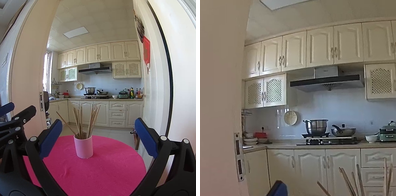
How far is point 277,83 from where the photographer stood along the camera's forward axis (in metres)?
2.82

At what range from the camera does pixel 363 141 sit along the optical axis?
89.19 inches

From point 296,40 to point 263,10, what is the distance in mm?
679

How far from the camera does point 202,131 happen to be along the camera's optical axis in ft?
1.44

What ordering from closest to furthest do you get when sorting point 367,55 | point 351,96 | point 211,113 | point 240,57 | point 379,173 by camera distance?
point 211,113, point 240,57, point 379,173, point 367,55, point 351,96

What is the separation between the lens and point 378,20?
2.23m

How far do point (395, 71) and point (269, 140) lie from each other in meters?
2.01

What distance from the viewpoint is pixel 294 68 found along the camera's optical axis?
2632 mm

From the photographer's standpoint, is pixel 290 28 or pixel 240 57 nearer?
pixel 240 57

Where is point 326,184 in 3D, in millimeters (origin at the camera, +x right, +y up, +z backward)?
(298, -977, -2143)

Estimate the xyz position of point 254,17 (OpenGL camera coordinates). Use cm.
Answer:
(-58.4, 99.1, -231.8)

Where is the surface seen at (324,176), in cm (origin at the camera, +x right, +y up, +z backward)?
(27.9, -89.1, -215.9)

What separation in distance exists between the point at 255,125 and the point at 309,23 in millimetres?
1718

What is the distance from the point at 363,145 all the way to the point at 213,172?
1.84 meters

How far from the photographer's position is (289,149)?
2378 millimetres

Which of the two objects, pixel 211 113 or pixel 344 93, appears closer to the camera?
pixel 211 113

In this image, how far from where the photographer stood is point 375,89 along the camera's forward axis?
2.25 meters

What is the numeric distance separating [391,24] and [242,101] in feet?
7.68

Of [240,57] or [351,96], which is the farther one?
[351,96]

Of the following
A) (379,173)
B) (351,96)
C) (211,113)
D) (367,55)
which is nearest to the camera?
(211,113)

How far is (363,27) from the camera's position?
2.30m

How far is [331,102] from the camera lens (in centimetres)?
268.9

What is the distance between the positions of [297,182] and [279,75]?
1.43 m
